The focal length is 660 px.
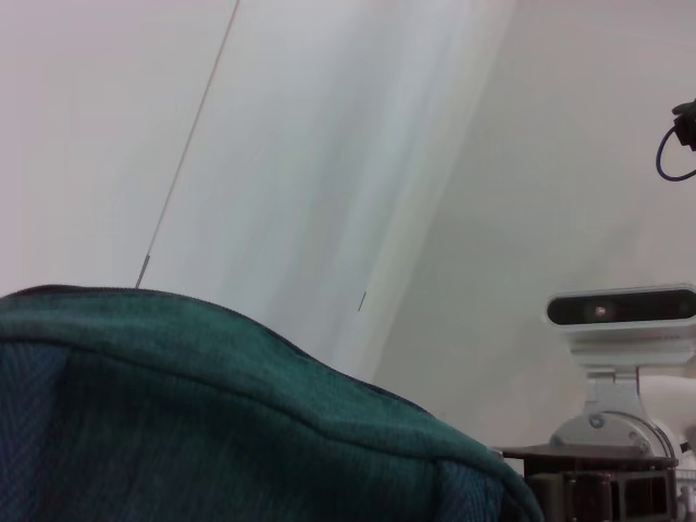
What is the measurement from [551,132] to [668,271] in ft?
1.212

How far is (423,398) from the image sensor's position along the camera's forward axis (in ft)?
4.627

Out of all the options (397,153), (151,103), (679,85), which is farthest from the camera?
(679,85)

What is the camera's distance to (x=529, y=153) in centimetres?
140.2

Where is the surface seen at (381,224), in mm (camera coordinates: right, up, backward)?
(68, 65, -1109)

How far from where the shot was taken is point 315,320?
100.0 cm

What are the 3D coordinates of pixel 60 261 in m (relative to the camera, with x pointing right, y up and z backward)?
(-0.206, 0.001, -0.492)

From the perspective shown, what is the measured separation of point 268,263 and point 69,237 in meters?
0.319

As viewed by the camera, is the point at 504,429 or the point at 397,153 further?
the point at 504,429

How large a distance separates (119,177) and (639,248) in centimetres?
116.2

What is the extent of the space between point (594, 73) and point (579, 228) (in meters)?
0.322

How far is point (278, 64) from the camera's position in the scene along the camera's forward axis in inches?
25.65

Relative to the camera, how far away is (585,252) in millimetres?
1385

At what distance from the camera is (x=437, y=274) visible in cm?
142.2

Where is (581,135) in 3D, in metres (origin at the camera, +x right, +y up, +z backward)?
(0.499, 0.266, -1.386)

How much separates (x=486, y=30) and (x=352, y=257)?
0.544 metres

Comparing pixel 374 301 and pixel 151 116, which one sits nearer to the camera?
pixel 151 116

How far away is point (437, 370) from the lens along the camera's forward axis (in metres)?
1.408

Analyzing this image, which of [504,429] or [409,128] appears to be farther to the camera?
[504,429]

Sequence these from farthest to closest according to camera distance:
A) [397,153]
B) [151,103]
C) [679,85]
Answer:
[679,85], [397,153], [151,103]

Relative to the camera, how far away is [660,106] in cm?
136.0

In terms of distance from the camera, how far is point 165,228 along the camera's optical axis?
58.6cm

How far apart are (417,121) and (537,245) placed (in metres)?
0.472
